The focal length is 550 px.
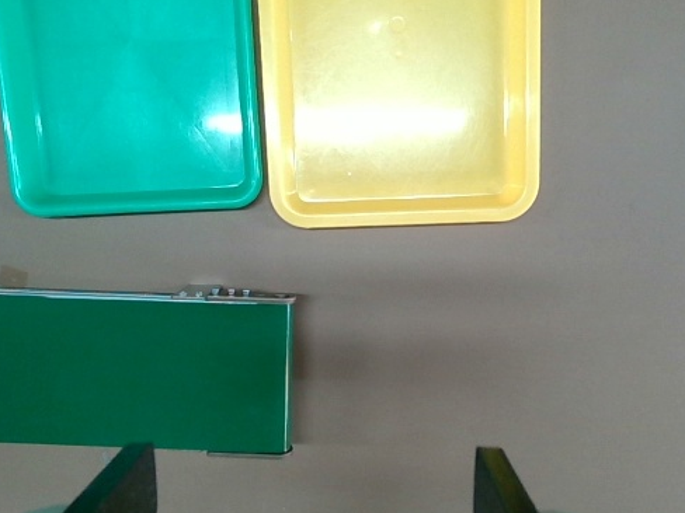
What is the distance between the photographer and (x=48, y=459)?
612 mm

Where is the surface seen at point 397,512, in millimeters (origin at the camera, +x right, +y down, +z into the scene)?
(63, 290, 607)

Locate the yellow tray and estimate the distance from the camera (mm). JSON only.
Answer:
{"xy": [395, 66], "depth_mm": 543}

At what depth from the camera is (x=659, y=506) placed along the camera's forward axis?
59.6 cm

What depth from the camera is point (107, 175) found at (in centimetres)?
56.7

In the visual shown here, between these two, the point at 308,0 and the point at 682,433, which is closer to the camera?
the point at 308,0

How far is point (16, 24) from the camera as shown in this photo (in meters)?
0.54

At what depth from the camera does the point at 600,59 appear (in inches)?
21.07

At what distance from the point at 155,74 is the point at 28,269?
248 mm

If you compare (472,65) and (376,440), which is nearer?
(472,65)

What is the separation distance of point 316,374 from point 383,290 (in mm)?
118

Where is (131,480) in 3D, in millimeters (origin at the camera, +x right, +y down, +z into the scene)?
(-52, 56, 135)

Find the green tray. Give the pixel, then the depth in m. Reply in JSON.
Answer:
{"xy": [114, 66], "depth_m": 0.553}

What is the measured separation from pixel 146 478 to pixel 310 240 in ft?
1.42

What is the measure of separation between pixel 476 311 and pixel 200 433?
30.6 centimetres

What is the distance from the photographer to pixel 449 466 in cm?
59.7

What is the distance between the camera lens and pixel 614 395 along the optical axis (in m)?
0.58

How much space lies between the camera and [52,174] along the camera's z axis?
56.9 centimetres
